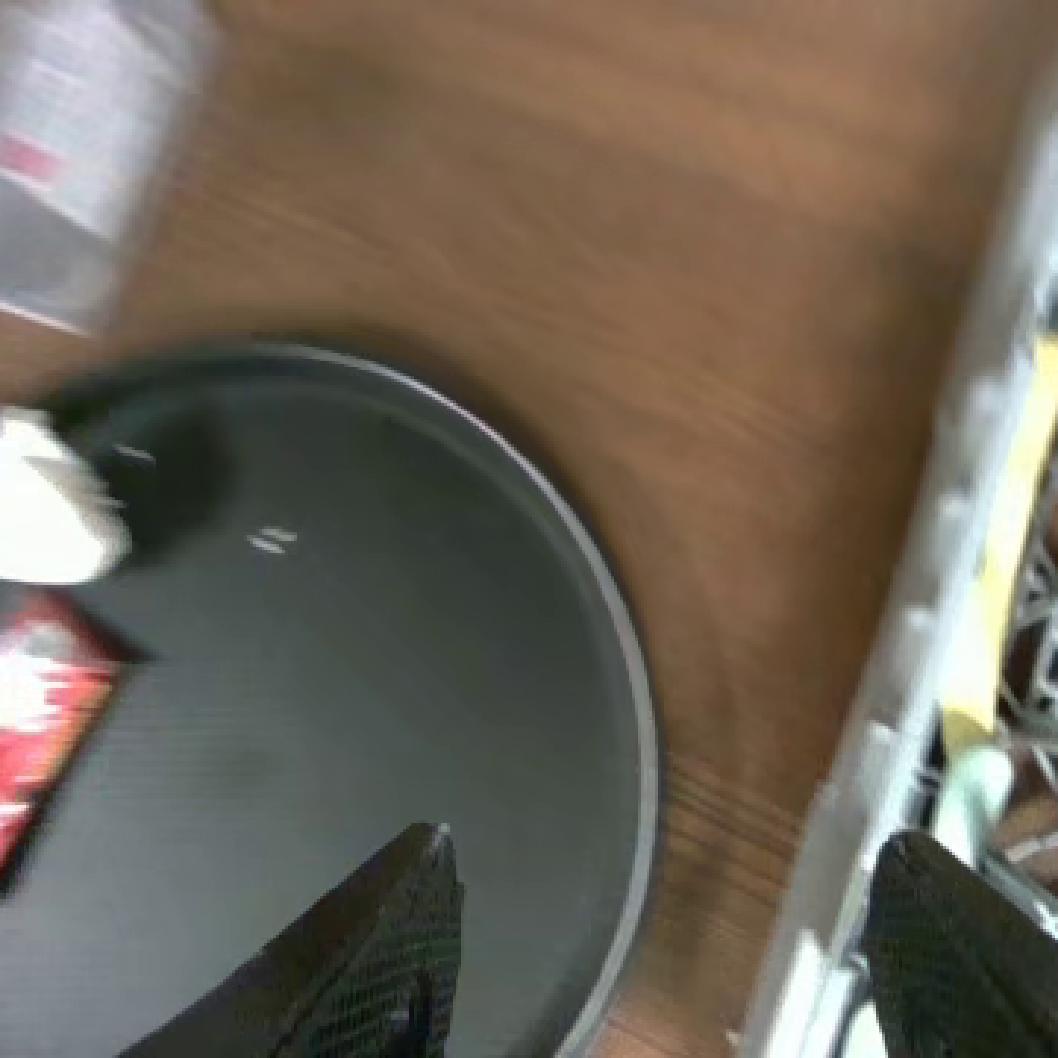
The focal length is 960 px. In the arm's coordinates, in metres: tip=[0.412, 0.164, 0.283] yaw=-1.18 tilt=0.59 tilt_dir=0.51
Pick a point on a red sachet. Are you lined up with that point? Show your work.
Red sachet: pixel (30, 692)
Spot straight below the gripper: (725, 727)
Gap right in the picture ~ -0.291 m
Gap up in the picture ~ 0.012 m
Picture right, in the arm's axes = (cos(yaw), sin(yaw)) = (cos(-1.18), sin(-1.18)) = (0.381, -0.925)
Picture up, in the arm's axes = (-sin(yaw), cos(yaw)) = (0.925, 0.381)
Move = gap right * picture right + gap up * picture up = -0.291 * (0.381, -0.925) + 0.012 * (0.925, 0.381) = (-0.100, 0.274) m
Target = tip + move = (0.412, 0.164) + (-0.100, 0.274) = (0.312, 0.438) m
Length of the move = sqrt((-0.100)**2 + 0.274**2) = 0.292 m
Lined up (within 0.02 m)? 0.292 >= 0.02, so no
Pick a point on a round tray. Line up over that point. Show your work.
Round tray: pixel (362, 606)
Spot straight below the gripper: (725, 727)
Gap right in the picture ~ -0.153 m
Gap up in the picture ~ 0.049 m
Picture right, in the arm's axes = (cos(yaw), sin(yaw)) = (cos(-1.18), sin(-1.18)) = (0.381, -0.925)
Picture up, in the arm's axes = (-sin(yaw), cos(yaw)) = (0.925, 0.381)
Move = gap right * picture right + gap up * picture up = -0.153 * (0.381, -0.925) + 0.049 * (0.925, 0.381) = (-0.013, 0.160) m
Target = tip + move = (0.412, 0.164) + (-0.013, 0.160) = (0.399, 0.324) m
Length of the move = sqrt((-0.013)**2 + 0.160**2) = 0.161 m
Lined up before the move (within 0.02 m)? 0.161 >= 0.02, so no
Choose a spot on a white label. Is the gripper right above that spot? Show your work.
White label: pixel (80, 127)
Spot straight below the gripper: (725, 727)
Gap right in the picture ~ -0.256 m
Gap up in the picture ~ 0.236 m
Picture right, in the arm's axes = (cos(yaw), sin(yaw)) = (cos(-1.18), sin(-1.18)) = (0.381, -0.925)
Picture up, in the arm's axes = (-sin(yaw), cos(yaw)) = (0.925, 0.381)
Move = gap right * picture right + gap up * picture up = -0.256 * (0.381, -0.925) + 0.236 * (0.925, 0.381) = (0.121, 0.327) m
Target = tip + move = (0.412, 0.164) + (0.121, 0.327) = (0.533, 0.491) m
Length of the move = sqrt(0.121**2 + 0.327**2) = 0.349 m
Lined up (within 0.02 m)? 0.349 >= 0.02, so no
